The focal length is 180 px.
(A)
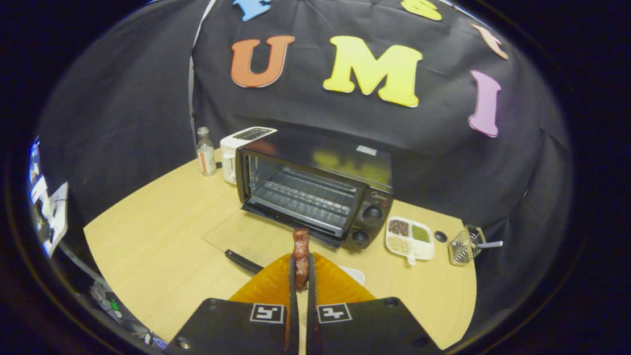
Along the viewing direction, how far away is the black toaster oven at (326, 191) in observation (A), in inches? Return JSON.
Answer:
{"answer_in": 21.0}
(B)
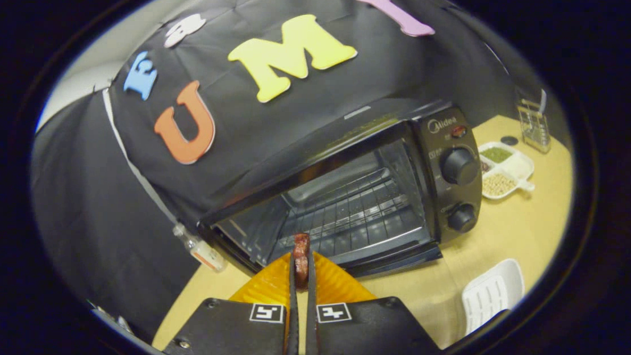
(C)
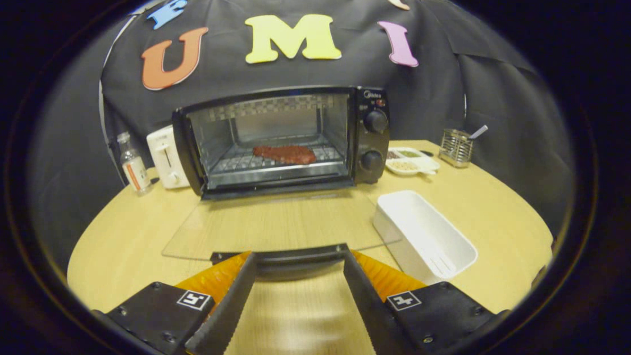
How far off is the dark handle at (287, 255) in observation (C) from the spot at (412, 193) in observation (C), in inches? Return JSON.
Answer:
{"answer_in": 7.8}
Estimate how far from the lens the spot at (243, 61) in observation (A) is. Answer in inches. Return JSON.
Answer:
{"answer_in": 23.6}
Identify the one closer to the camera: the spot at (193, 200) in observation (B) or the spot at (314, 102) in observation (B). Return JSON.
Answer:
{"answer": "spot at (314, 102) in observation (B)"}
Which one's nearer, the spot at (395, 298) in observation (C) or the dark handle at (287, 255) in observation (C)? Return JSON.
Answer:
{"answer": "spot at (395, 298) in observation (C)"}
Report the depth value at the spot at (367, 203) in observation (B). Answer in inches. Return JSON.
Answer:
{"answer_in": 12.6}
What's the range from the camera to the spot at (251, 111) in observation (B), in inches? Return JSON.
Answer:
{"answer_in": 19.8}
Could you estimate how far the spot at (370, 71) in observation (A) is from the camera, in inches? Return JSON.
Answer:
{"answer_in": 20.9}
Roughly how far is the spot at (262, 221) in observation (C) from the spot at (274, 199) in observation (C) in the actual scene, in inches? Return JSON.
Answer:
{"answer_in": 2.5}
